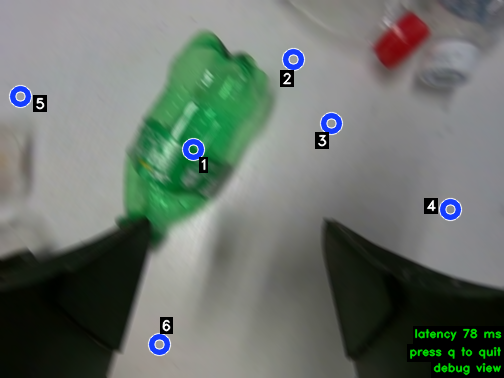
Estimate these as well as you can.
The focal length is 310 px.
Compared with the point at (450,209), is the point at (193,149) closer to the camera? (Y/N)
Y
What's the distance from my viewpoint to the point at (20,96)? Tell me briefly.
Roughly 25.3 cm.
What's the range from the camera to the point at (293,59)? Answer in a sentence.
It's roughly 23.7 cm from the lens.
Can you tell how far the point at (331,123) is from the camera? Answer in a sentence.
It's 23.4 cm away.
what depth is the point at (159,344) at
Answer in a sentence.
It's 24.2 cm away.
